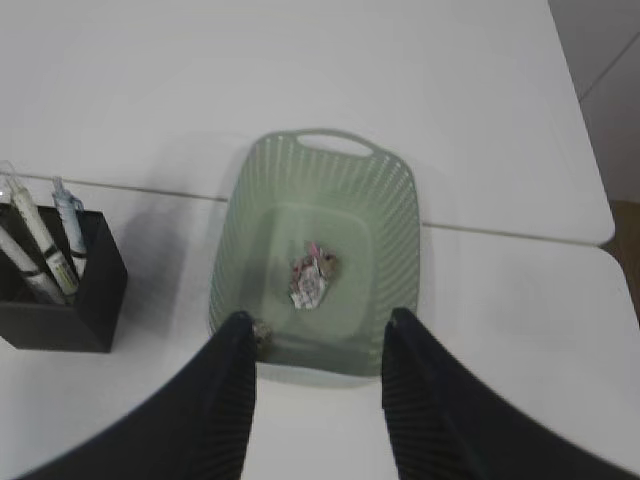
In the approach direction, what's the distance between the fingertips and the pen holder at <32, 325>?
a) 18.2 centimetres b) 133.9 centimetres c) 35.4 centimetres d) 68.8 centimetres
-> a) 18.2 centimetres
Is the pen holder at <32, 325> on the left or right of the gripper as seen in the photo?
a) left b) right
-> a) left
